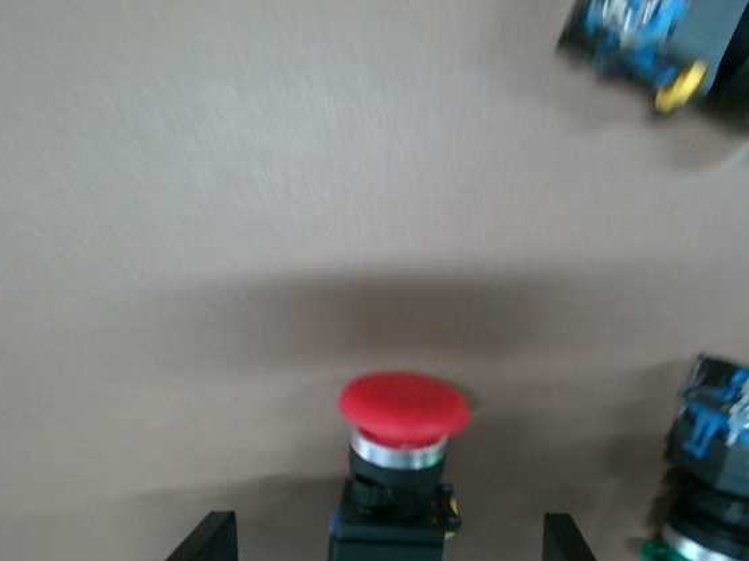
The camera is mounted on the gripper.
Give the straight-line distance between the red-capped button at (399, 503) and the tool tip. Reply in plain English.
Distance from the claw tips to the red-capped button at (399, 503) is estimated at 0.7 in.
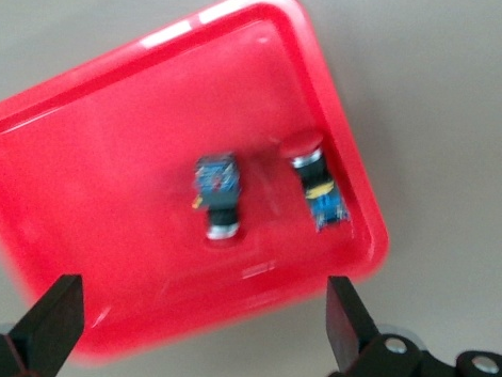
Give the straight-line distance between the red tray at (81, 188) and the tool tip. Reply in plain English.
Distance from the claw tips to the red tray at (81, 188) is estimated at 10.3 in.
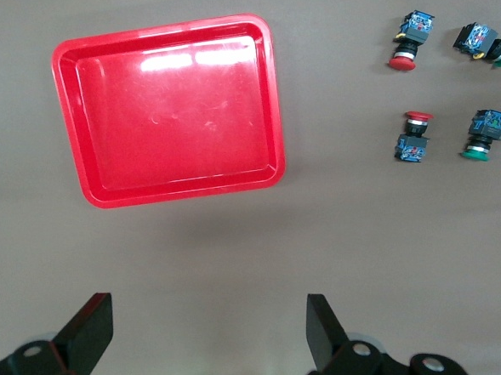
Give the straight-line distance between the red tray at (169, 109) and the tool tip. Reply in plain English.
Distance from the claw tips to the red tray at (169, 109) is estimated at 16.1 in.
